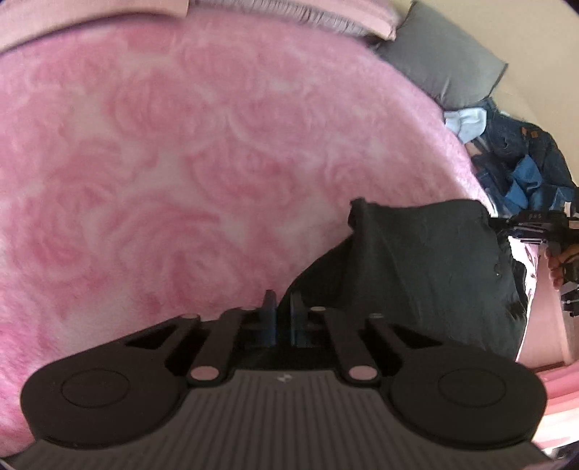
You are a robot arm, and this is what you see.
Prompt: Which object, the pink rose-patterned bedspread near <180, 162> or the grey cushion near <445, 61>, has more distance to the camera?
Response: The farther one is the grey cushion.

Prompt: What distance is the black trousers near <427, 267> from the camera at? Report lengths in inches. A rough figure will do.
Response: Roughly 9 in.

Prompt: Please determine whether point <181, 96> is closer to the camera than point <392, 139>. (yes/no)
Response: yes

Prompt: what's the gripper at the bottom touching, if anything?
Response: It's touching a piece of dark fabric, right at the fingertips.

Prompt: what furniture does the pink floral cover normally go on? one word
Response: Bed

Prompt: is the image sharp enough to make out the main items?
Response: Yes, it's a little soft but the main items are clear.

